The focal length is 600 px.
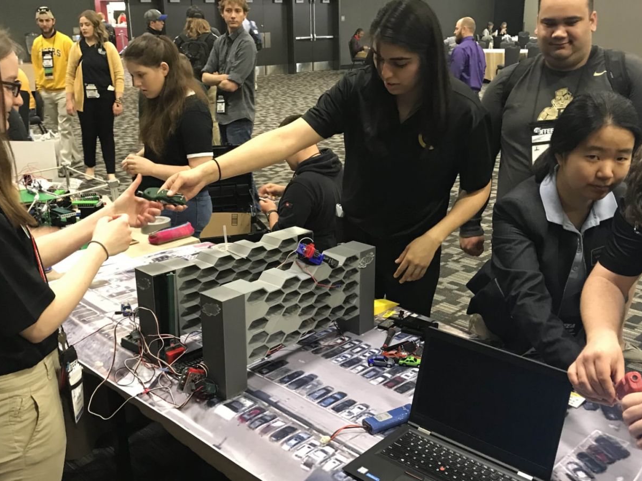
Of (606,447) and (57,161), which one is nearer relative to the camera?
(606,447)

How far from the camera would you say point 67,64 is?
215 inches

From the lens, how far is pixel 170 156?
8.24 ft

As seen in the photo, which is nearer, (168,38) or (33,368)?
(33,368)

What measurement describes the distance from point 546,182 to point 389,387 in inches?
25.7

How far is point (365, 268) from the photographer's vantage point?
160 centimetres

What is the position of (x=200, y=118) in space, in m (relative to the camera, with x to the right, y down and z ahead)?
(-0.50, -0.51, 2.49)

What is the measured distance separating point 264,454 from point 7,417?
0.51 metres

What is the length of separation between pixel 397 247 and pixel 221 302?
0.73 meters

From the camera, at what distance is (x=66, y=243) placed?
1505 millimetres

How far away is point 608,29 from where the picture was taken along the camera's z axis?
3.21 metres

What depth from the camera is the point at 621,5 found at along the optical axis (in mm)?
3144

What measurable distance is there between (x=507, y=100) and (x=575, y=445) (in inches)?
45.6

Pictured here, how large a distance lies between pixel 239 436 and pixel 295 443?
0.12 m

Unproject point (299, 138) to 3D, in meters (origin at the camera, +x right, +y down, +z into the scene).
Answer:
(-0.07, -0.32, 1.84)

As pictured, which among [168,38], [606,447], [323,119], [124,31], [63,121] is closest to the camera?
[606,447]

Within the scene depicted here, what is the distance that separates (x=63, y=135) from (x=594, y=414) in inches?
222

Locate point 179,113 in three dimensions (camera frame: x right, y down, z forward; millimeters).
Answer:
(-585, -528, 2464)

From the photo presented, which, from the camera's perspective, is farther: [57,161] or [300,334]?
[57,161]

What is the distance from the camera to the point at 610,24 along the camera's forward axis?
3205 millimetres

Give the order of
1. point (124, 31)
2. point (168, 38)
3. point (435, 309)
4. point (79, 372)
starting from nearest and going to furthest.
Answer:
1. point (79, 372)
2. point (168, 38)
3. point (435, 309)
4. point (124, 31)

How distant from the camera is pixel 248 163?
178 centimetres

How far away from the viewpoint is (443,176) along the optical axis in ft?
5.77
